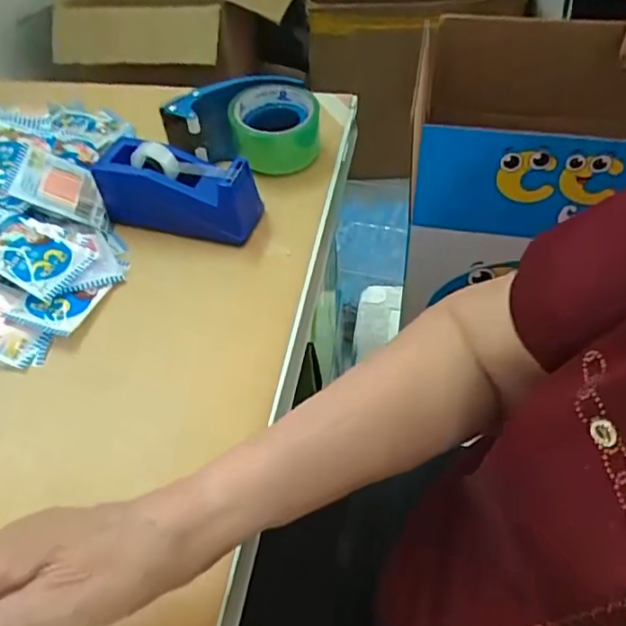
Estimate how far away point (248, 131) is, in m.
0.561
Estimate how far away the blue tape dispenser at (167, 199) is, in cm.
54.0
